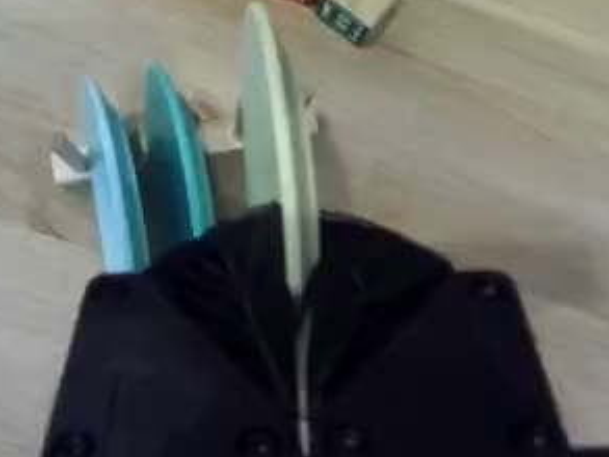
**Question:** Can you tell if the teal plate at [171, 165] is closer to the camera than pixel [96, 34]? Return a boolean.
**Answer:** true

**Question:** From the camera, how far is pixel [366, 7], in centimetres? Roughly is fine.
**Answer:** roughly 36 cm

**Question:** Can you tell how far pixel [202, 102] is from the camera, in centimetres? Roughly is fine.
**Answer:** roughly 37 cm

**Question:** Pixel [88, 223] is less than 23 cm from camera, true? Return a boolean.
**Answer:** false

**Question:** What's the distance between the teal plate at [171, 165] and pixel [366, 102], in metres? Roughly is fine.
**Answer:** roughly 0.14 m

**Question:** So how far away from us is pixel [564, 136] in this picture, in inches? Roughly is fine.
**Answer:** roughly 16 in

